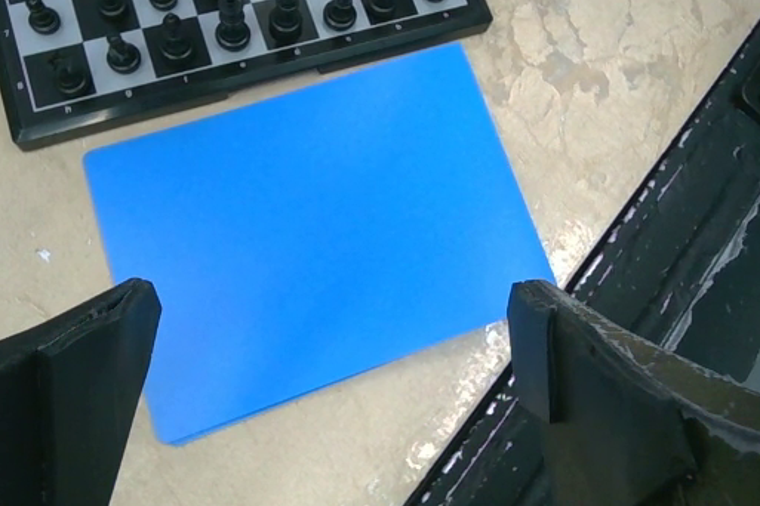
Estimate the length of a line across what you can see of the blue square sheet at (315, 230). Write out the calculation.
True span: about 15.8 cm
Edges: (275, 98), (360, 372)
Span in the image = sqrt((360 - 275)^2 + (372 - 98)^2) = 287 px
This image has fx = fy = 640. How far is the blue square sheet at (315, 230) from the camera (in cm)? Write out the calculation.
Distance = focal length * true span / span in the image = 640 * 15.8 / 287 = 35.2 cm
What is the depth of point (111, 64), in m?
0.34
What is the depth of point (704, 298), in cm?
37.8
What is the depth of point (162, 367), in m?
0.32
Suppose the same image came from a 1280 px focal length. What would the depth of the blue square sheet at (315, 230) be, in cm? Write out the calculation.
Distance = focal length * true span / span in the image = 1280 * 15.8 / 287 = 70.5 cm
